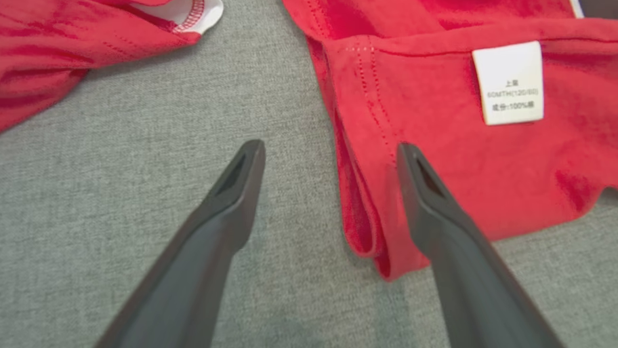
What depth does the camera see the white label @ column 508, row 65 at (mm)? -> Roughly 135 millimeters from the viewpoint.
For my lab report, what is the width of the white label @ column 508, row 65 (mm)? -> About 27 millimeters across.
